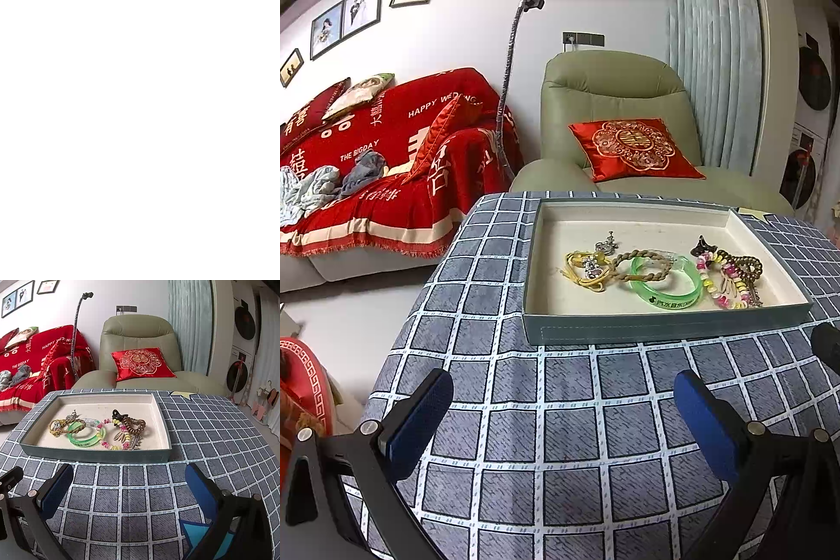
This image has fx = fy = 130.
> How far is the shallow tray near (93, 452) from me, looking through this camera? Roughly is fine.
It's 8 inches away.
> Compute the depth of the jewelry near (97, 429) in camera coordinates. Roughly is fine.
Looks like 10 inches.
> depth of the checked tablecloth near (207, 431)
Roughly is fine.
I'd estimate 12 inches.
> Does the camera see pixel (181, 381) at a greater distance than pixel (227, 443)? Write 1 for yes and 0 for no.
1
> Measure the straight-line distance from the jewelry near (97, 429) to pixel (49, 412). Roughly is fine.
~7 inches
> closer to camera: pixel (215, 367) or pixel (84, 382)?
Should be pixel (84, 382).
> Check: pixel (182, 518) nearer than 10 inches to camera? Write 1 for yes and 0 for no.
1
